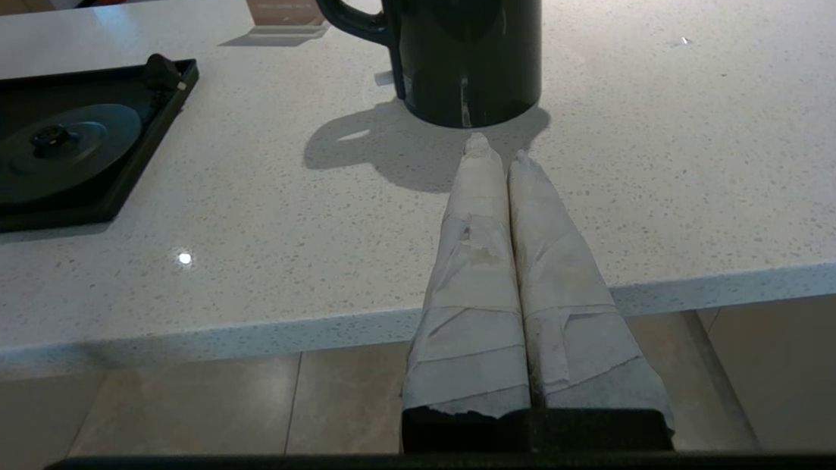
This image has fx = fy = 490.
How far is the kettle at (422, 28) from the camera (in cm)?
41.6
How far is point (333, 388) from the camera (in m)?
1.17
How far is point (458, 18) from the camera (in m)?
0.38
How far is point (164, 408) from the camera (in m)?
1.15
